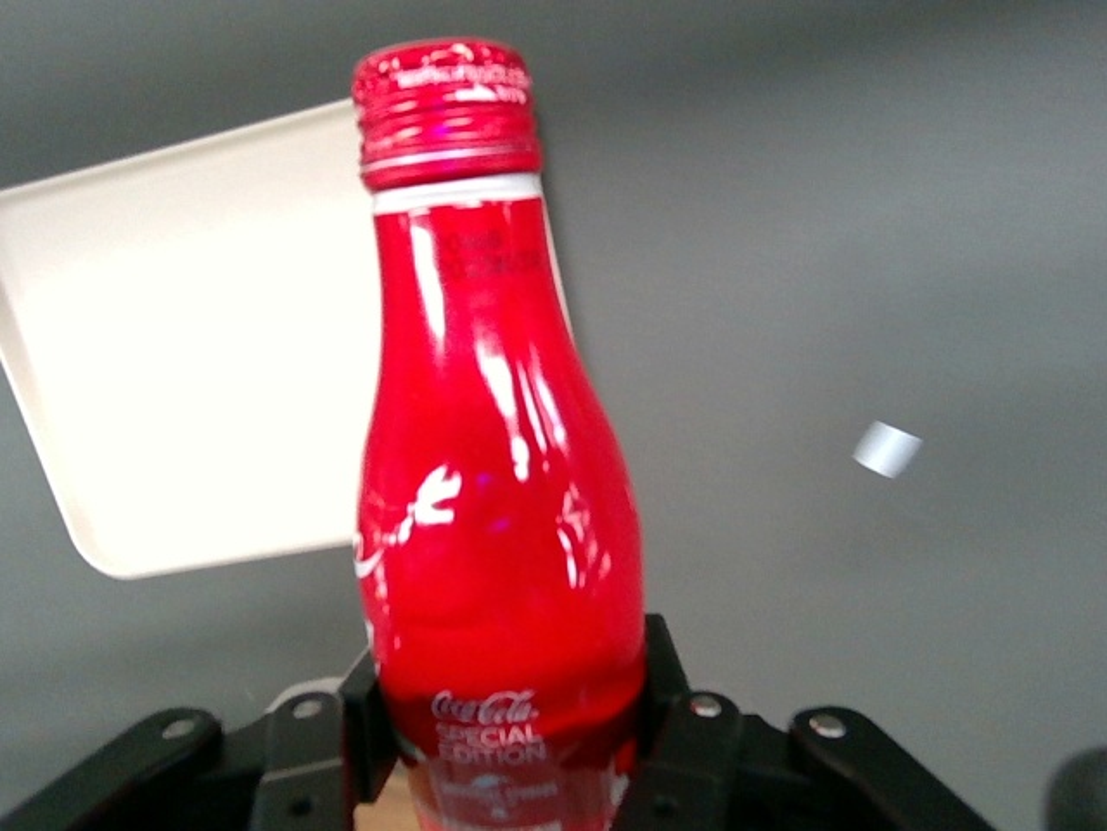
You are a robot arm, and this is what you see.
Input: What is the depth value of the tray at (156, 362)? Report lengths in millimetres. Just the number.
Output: 448
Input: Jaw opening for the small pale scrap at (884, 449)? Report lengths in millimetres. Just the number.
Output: 33
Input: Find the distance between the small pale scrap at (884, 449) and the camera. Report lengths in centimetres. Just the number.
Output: 40.8
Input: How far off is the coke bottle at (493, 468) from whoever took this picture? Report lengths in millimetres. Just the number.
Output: 107
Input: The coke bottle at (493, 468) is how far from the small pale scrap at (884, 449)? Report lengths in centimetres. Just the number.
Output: 36.8
